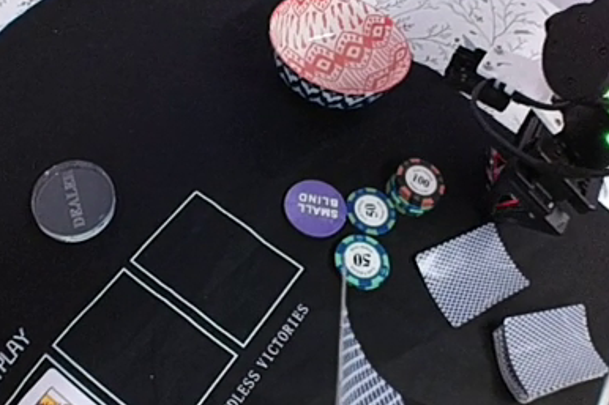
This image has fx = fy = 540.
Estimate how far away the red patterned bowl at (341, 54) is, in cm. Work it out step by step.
Actual size ≈ 11.1 cm
Opposite edges: (275, 50), (409, 50)
Size in the image = 409 - 275 = 134 px
Depth = focal length × actual size / size in the image = 540 × 11.1 / 134 = 44.7 cm
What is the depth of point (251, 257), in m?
0.36
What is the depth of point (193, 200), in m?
0.37
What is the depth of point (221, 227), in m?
0.37
